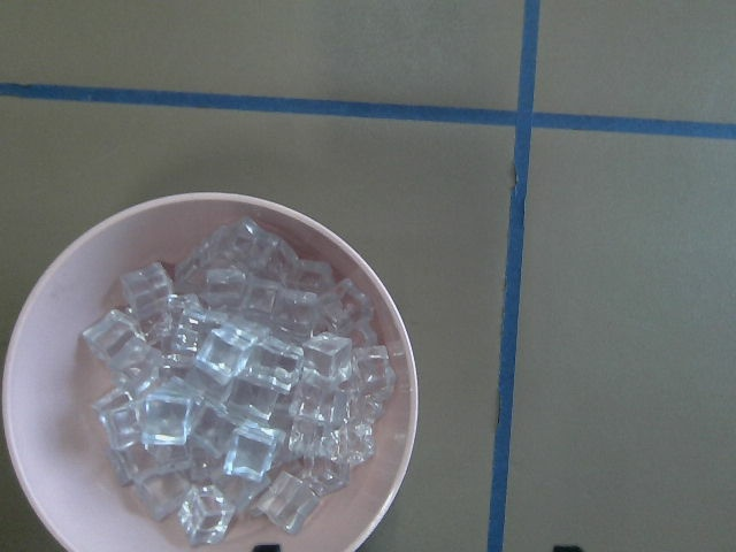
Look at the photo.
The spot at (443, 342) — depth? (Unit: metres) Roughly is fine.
0.35 metres
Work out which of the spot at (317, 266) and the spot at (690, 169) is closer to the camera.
the spot at (317, 266)
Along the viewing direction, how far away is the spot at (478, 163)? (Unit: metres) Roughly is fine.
0.35 metres
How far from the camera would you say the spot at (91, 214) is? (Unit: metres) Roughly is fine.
0.36 metres
